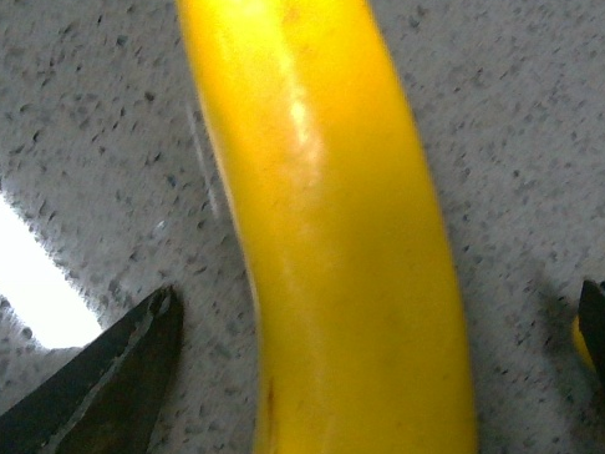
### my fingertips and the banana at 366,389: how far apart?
The gap is 2.6 cm.

